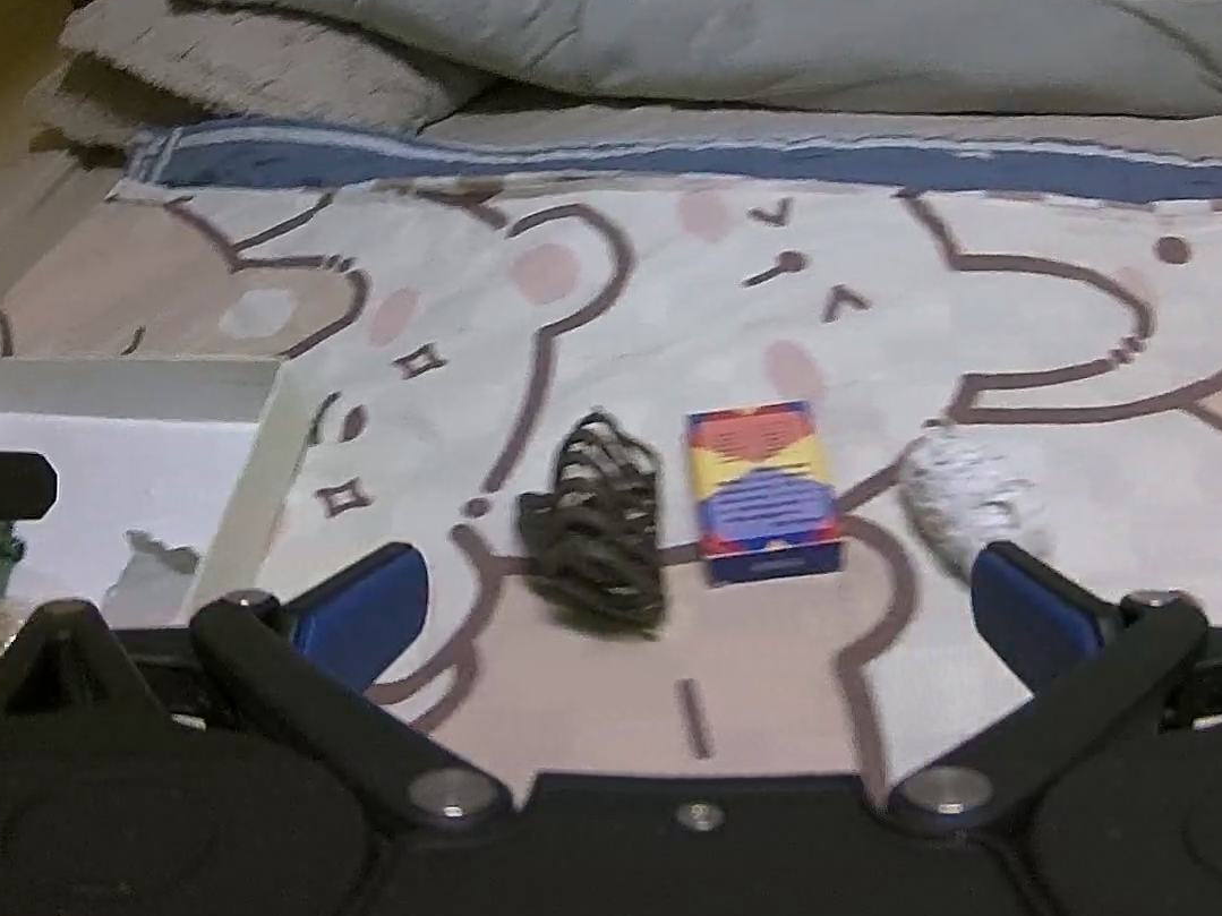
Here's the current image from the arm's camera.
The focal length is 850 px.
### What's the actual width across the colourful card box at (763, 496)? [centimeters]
6.0 cm.

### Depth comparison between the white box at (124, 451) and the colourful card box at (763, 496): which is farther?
The white box.

